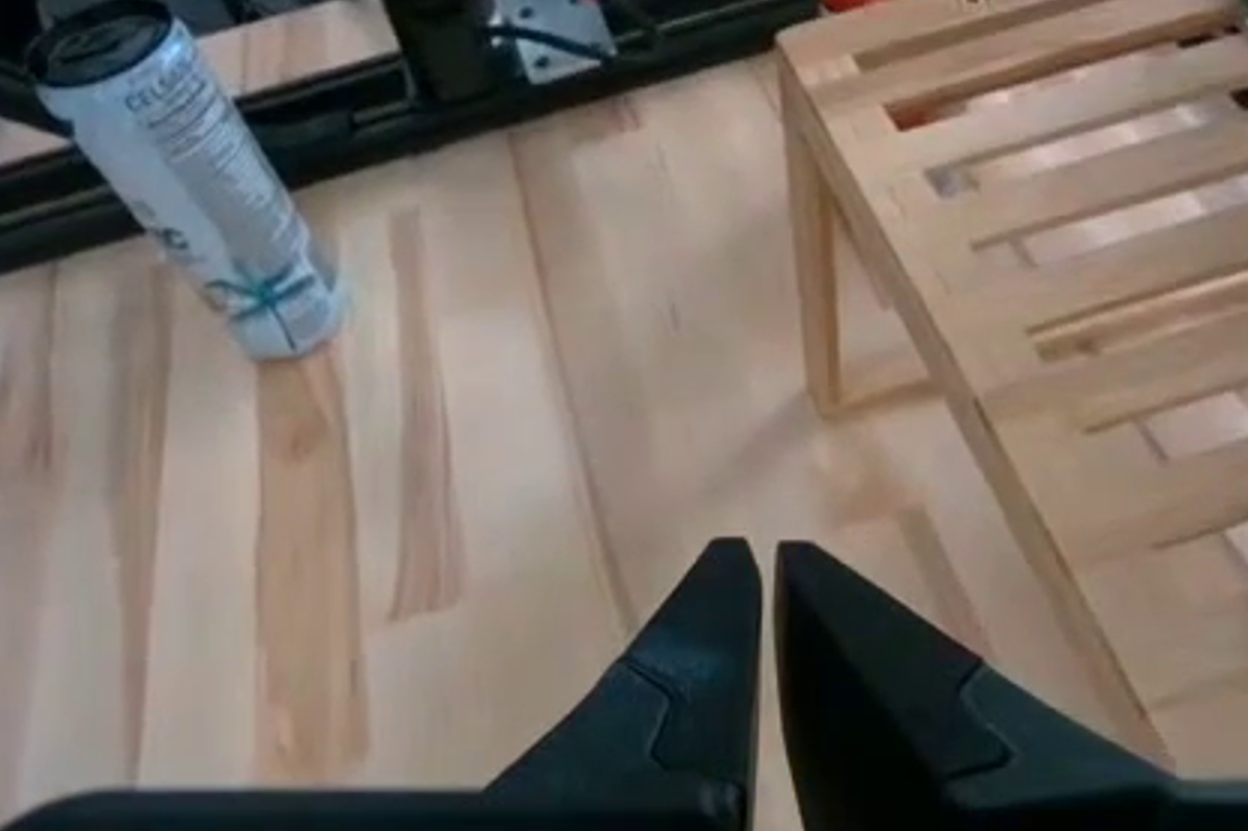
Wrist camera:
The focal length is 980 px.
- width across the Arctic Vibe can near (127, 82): 0.055 m
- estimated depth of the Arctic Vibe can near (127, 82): 0.340 m
